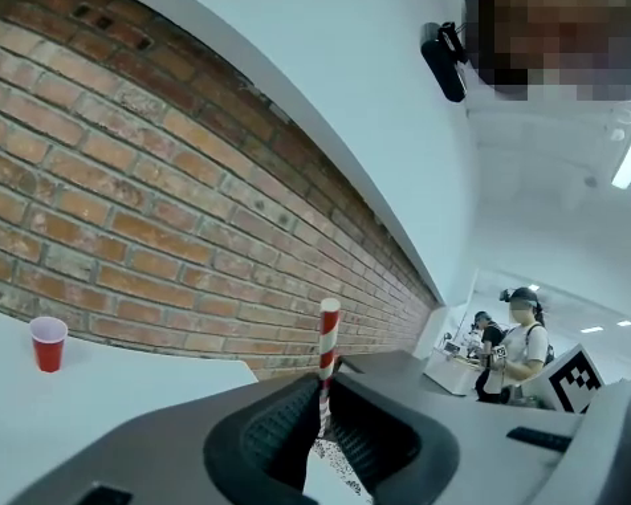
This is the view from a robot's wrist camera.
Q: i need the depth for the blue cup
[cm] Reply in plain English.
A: This image doesn't seem to have a blue cup in it.
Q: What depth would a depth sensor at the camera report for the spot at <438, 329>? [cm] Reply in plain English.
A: Close to 229.2 cm.
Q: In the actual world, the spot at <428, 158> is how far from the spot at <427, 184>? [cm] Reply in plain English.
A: Around 13.6 cm, point to point.
